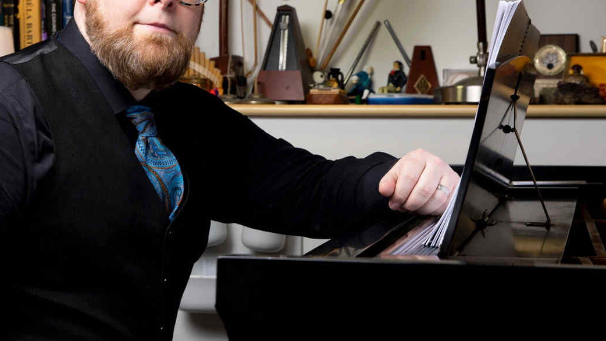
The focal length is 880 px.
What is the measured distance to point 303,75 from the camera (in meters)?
2.40

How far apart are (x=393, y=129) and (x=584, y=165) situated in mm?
478

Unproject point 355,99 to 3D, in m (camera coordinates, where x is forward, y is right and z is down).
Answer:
(2.51, 0.15, -0.20)

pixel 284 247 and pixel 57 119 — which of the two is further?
pixel 284 247

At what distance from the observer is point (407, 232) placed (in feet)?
4.02

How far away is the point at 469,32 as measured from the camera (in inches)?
103

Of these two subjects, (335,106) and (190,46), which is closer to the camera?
(190,46)

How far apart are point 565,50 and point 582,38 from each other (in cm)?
10

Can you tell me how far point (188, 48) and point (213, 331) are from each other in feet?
4.10

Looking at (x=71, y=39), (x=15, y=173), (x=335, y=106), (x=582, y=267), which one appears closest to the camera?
(x=582, y=267)

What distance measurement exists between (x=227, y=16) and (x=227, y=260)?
190cm

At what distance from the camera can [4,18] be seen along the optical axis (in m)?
2.48

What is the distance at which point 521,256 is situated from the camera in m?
1.05

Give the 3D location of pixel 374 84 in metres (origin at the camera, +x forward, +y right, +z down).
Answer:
(2.65, 0.21, -0.26)

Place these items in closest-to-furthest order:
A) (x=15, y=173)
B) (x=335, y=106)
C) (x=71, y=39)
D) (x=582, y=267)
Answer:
(x=582, y=267), (x=15, y=173), (x=71, y=39), (x=335, y=106)

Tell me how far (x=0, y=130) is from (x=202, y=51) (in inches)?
59.5

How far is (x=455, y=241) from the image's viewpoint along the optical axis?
3.36 ft

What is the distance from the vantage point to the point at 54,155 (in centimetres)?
119

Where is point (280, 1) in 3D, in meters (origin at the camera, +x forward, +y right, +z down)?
(2.67, -0.07, -0.51)

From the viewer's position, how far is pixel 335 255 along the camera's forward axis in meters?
0.91

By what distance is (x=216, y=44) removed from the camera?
2.66m

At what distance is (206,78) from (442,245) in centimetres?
150

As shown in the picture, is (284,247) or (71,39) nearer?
(71,39)
